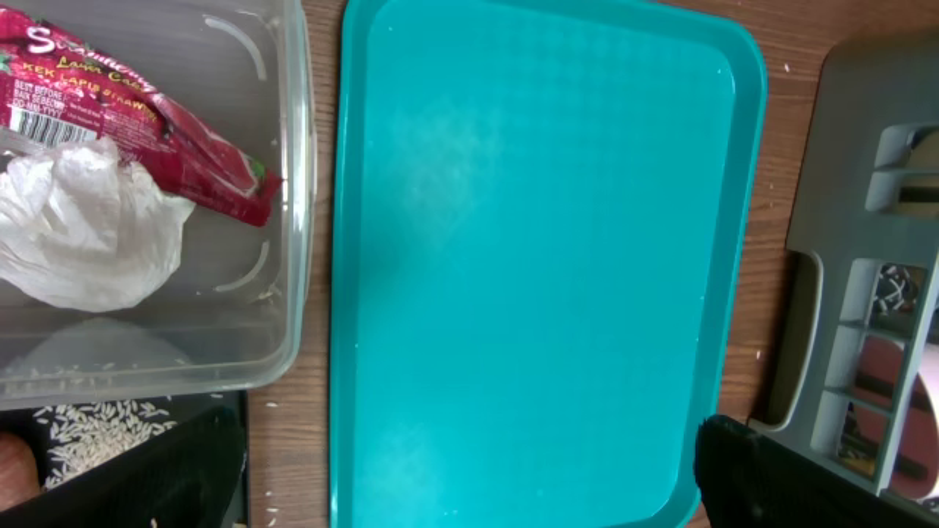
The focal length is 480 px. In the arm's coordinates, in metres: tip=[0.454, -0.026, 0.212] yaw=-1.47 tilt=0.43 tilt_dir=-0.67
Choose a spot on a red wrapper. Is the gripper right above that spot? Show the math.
Red wrapper: pixel (77, 97)
Where the gripper would land: (364, 268)
Gap right in the picture: about -0.136 m
Gap up in the picture: about 0.091 m
Picture right, in the arm's axes = (cos(yaw), sin(yaw)) = (cos(-1.47), sin(-1.47)) = (0.101, -0.995)
Picture up, in the arm's axes = (-sin(yaw), cos(yaw)) = (0.995, 0.101)
Move = gap right * picture right + gap up * picture up = -0.136 * (0.101, -0.995) + 0.091 * (0.995, 0.101) = (0.077, 0.145) m
New position = tip + move = (0.454, -0.026) + (0.077, 0.145) = (0.531, 0.119) m
Length of the move = sqrt(0.077^2 + 0.145^2) = 0.164 m
Lined up (within 0.02 m)? 0.164 >= 0.02, so no
